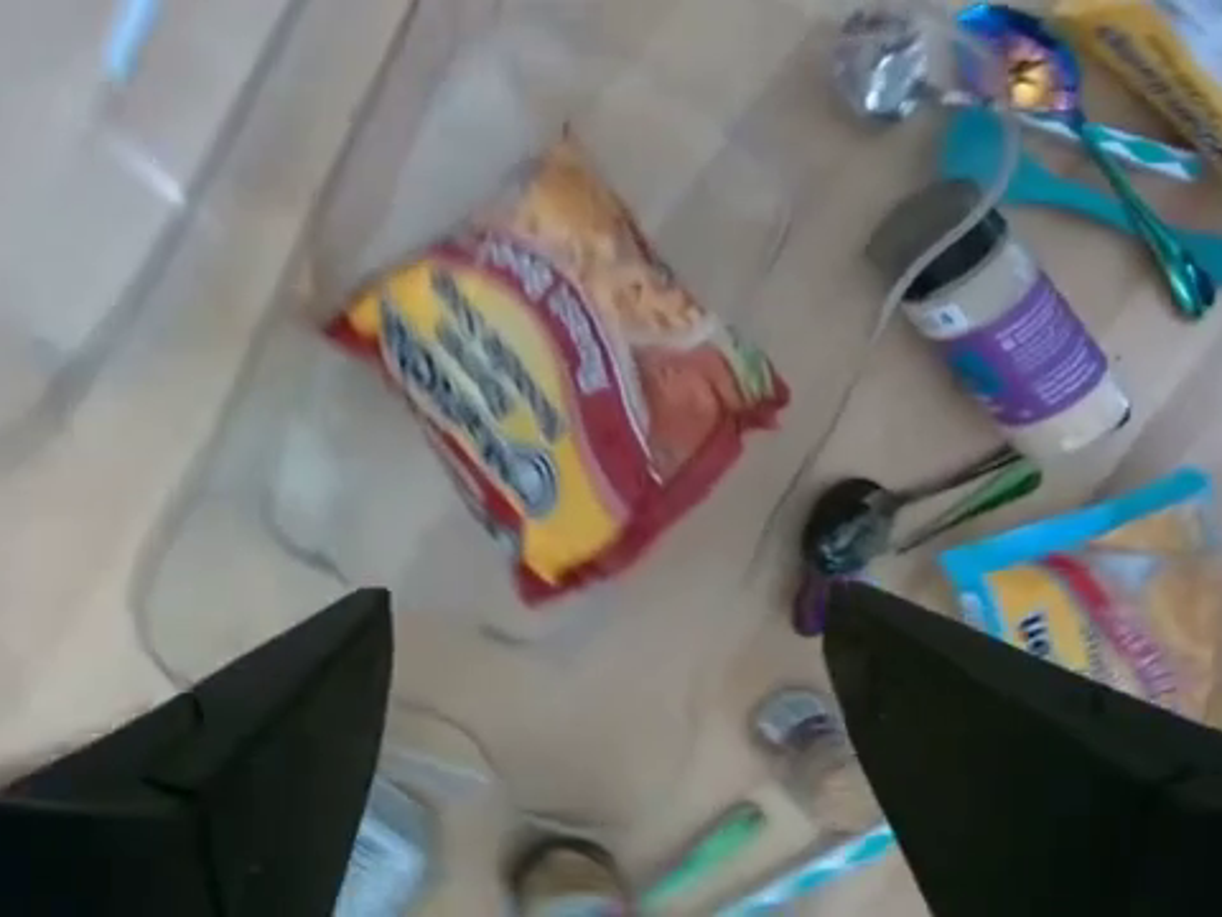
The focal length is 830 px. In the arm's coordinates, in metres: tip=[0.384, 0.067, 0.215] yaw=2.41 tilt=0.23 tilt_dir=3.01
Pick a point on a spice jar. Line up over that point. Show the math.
Spice jar: pixel (986, 306)
Going straight down, the gripper lands at: (468, 423)
Offset right in the image ≈ 0.195 m
Offset up in the image ≈ 0.033 m
Image right, in the arm's axes = (cos(yaw), sin(yaw)) = (cos(2.41), sin(2.41)) = (-0.744, 0.668)
Image up, in the arm's axes = (-sin(yaw), cos(yaw)) = (-0.668, -0.744)
Move = offset right × image right + offset up × image up = 0.195 × (-0.744, 0.668) + 0.033 × (-0.668, -0.744) = (-0.167, 0.106) m
Target = tip + move = (0.384, 0.067) + (-0.167, 0.106) = (0.217, 0.173) m
Length of the move = √((-0.167)² + 0.106²) = 0.198 m
Lined up already (within 0.02 m)? 0.198 ≥ 0.02, so no
